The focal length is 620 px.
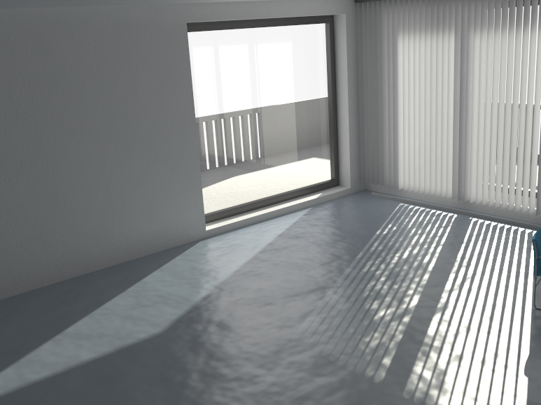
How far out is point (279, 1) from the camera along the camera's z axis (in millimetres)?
9001

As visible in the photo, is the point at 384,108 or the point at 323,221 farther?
the point at 384,108

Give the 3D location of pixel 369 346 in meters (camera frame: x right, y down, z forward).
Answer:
(0.89, 1.29, 5.58)

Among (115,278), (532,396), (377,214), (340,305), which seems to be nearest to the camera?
(532,396)

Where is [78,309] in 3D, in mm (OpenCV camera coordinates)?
(-2090, 1166, 6720)

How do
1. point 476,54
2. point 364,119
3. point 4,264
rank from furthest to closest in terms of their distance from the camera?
1. point 364,119
2. point 476,54
3. point 4,264

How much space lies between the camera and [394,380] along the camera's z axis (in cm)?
502

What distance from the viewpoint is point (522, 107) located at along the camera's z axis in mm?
8268

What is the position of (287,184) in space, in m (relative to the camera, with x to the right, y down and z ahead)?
(0.27, -0.30, 10.14)

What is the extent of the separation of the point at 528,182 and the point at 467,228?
102 cm

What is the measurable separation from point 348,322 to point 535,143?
4019 millimetres

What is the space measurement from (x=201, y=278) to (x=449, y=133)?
4348mm

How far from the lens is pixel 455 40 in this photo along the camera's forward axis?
28.7 feet

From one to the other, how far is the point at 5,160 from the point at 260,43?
4.19m

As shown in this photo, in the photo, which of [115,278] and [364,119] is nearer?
[115,278]

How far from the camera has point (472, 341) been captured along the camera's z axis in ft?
18.2

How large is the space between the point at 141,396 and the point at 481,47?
6391 mm

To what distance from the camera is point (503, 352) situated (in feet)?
17.5

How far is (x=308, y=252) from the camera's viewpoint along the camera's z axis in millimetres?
8022

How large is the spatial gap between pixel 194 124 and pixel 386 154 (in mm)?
3469

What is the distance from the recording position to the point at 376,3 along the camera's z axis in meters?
9.63

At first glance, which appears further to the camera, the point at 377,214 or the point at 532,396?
the point at 377,214

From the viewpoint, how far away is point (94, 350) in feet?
19.0
